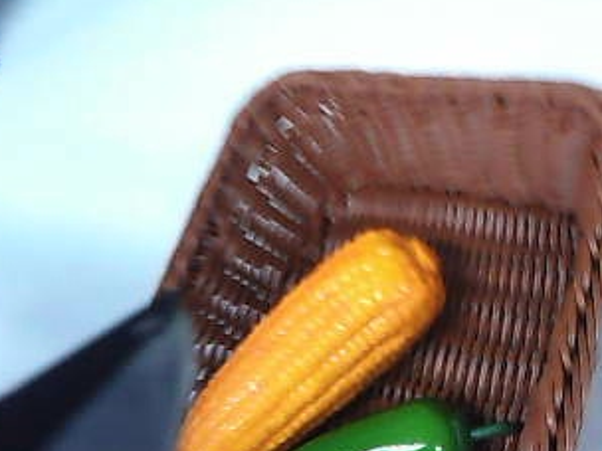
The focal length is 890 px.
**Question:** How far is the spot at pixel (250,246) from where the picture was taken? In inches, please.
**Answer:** around 16.7 inches

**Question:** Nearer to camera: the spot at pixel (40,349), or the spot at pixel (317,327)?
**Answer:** the spot at pixel (317,327)

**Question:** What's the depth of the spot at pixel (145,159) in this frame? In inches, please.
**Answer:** around 21.7 inches

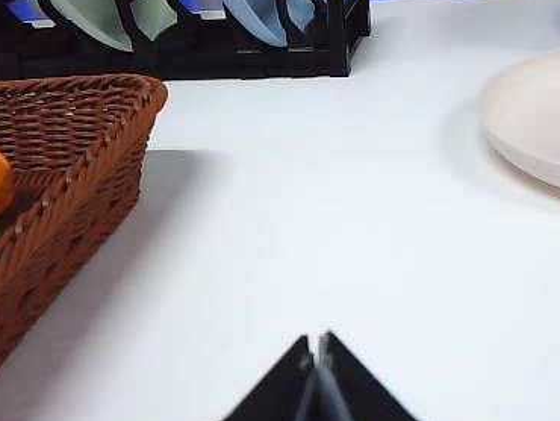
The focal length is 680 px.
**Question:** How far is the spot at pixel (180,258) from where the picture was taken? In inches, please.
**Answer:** around 14.8 inches

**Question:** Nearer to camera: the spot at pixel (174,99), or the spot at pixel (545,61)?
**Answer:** the spot at pixel (545,61)

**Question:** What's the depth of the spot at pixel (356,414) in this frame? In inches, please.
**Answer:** around 3.7 inches

